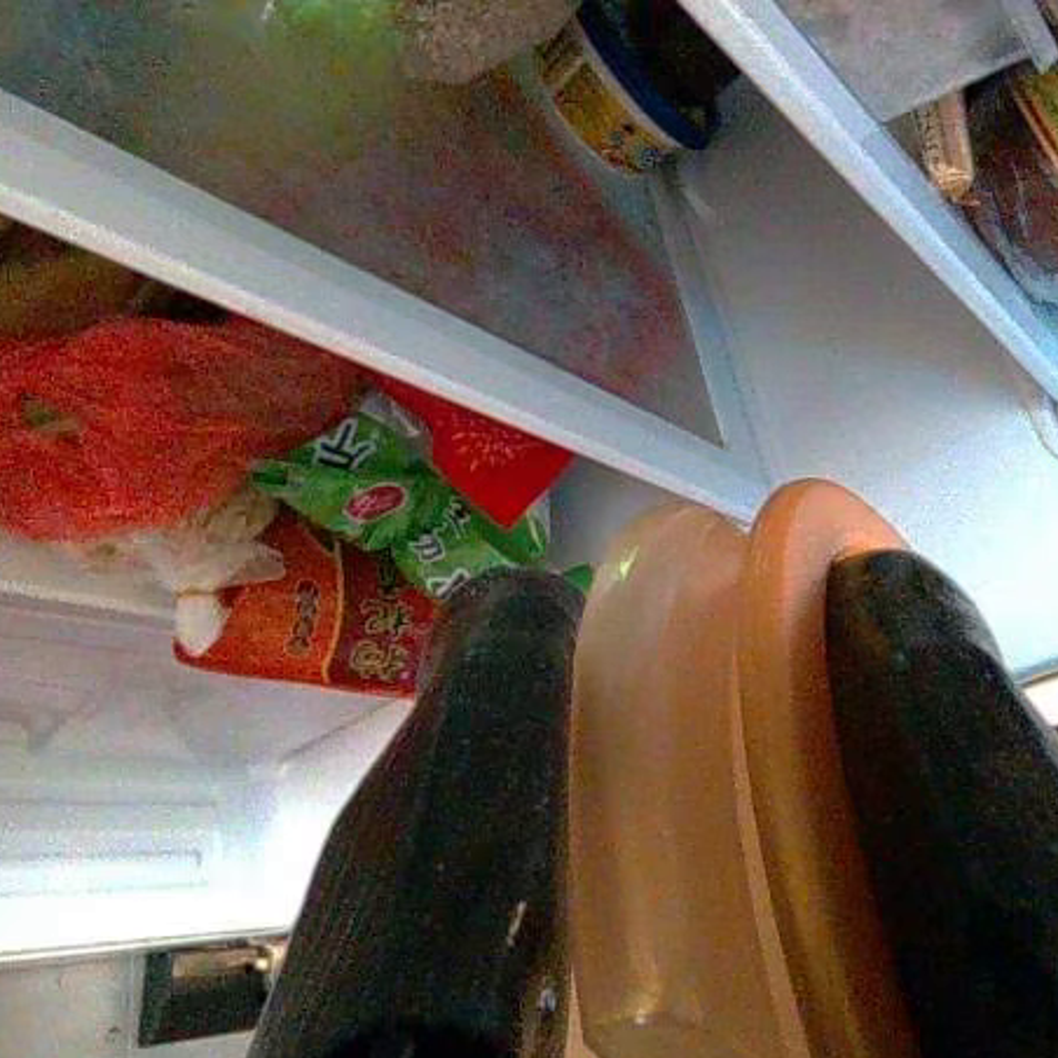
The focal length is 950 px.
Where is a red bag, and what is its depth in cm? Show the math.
Location: (118, 427)
Endpoints: (107, 535), (120, 318)
Span in the image = sqrt((120 - 107)**2 + (535 - 318)**2) = 217 px
Actual span ~ 8.7 cm
Depth = focal length * actual span / span in the image = 950 * 8.7 / 217 = 38.1 cm
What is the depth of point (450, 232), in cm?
38.0
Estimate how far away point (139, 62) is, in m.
0.28
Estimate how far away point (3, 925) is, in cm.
57.6
